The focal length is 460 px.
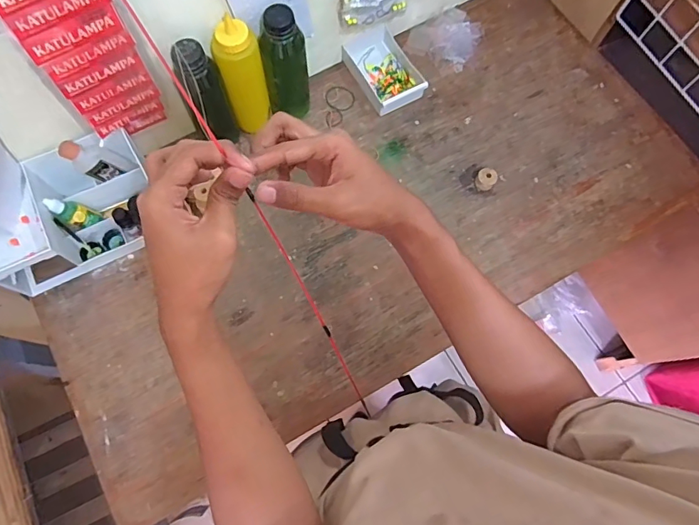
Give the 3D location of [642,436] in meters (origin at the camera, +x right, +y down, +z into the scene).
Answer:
(0.181, 0.108, 0.296)

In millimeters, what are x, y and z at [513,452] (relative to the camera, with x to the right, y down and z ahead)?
(120, 139, 346)

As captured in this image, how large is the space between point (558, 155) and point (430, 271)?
0.483 m

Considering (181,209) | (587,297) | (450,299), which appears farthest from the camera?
(587,297)

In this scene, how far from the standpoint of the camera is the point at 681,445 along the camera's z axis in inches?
10.99

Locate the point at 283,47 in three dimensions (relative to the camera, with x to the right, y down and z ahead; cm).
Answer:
(-8.9, -28.6, 61.6)

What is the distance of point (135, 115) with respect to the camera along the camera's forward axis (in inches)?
25.09

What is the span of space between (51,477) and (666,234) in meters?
1.570

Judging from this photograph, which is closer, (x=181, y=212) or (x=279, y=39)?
(x=181, y=212)

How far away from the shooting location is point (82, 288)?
26.82 inches

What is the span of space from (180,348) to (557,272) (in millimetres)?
565

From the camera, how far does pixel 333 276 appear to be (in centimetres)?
68.1

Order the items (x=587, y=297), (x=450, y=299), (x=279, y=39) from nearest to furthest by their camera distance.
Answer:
1. (x=450, y=299)
2. (x=279, y=39)
3. (x=587, y=297)

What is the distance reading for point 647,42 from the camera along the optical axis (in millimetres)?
796

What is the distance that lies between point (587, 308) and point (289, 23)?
118.3 cm

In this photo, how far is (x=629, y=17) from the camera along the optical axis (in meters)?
0.805

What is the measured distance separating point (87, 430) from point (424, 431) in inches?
18.23

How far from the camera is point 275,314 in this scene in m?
0.667

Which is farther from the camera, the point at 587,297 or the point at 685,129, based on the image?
the point at 587,297

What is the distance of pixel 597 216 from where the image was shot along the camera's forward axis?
28.42 inches

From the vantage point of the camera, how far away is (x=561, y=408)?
0.380 meters

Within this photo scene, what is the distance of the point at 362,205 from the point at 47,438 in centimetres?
97.0

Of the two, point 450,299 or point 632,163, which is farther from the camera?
point 632,163
